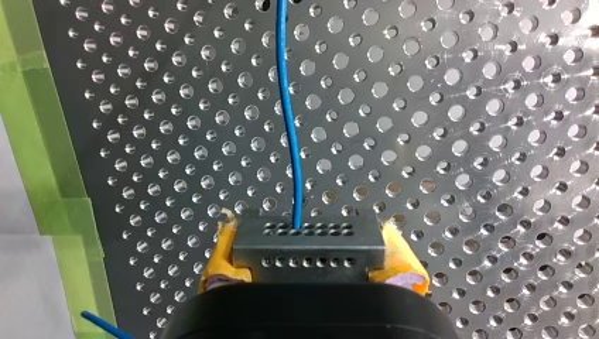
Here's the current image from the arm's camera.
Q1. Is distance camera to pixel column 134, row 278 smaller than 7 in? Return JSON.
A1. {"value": false}

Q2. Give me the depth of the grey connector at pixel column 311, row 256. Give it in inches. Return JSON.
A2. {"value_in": 4.5}

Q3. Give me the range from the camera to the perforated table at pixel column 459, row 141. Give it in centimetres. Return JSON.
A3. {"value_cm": 24.5}

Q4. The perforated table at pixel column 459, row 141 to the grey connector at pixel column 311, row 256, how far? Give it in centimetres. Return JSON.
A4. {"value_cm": 16.3}

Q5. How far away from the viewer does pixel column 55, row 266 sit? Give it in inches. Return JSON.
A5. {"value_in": 12.9}

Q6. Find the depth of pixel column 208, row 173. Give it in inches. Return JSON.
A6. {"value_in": 11.1}

